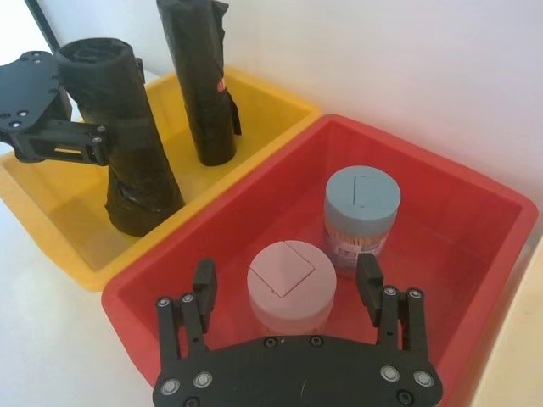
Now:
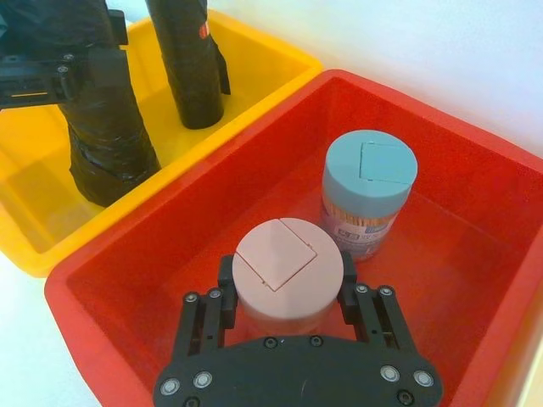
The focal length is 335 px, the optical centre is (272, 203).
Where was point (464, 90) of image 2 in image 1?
[440, 130]
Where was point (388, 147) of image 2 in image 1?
[376, 180]
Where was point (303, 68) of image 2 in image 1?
[304, 113]
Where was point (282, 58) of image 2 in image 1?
[286, 106]
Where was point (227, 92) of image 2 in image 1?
[239, 133]
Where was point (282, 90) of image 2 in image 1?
[288, 133]
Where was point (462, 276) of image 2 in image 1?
[448, 288]
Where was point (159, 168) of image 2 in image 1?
[184, 203]
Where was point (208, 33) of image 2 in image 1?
[224, 87]
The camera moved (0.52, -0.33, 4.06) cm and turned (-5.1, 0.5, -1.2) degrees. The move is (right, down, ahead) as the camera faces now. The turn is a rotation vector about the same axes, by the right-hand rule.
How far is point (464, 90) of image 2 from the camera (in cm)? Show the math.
In image 1: (440, 130)
Lens distortion: small
With the camera's turn undone = (440, 130) rotated by (5.1, -0.5, 1.2) degrees = (442, 102)
Disparity in x = 442 − 464 = -22 px
Pixels from centre = 442 − 272 = 170 px
Depth = (focal length × move right − pixels from centre × move ahead) / disparity = (335 × 0.52 − 170 × 4.06) / (-22) = (174.2 − 690.2) / (-22) = -516 / (-22) = 23.5 cm
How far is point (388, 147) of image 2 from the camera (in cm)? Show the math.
In image 1: (376, 180)
Lens distortion: small
With the camera's turn undone = (376, 180) rotated by (5.1, -0.5, 1.2) degrees = (375, 152)
Disparity in x = 375 − 388 = -13 px
Pixels from centre = 375 − 272 = 103 px
Depth = (focal length × move right − pixels from centre × move ahead) / disparity = (335 × 0.52 − 103 × 4.06) / (-13) = (174.2 − 418.18) / (-13) = -243.98 / (-13) = 18.8 cm
